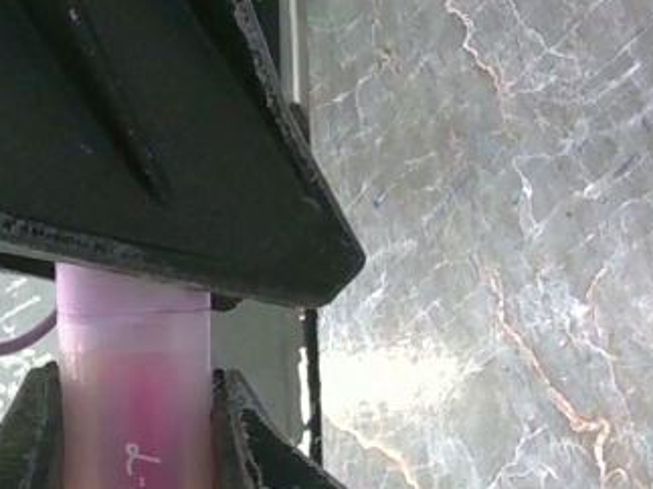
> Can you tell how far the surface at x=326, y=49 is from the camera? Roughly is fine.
38 centimetres
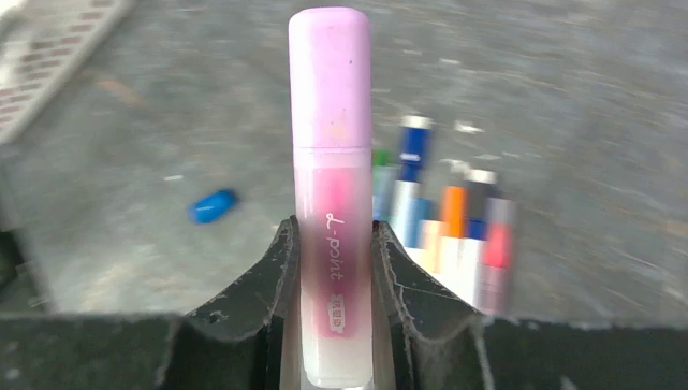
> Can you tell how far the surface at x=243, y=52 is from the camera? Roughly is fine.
36 centimetres
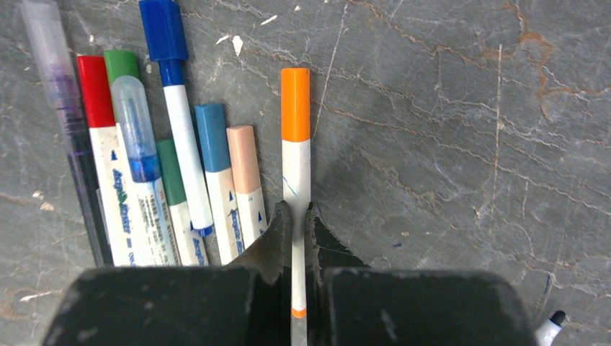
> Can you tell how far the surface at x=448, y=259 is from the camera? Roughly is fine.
16 centimetres
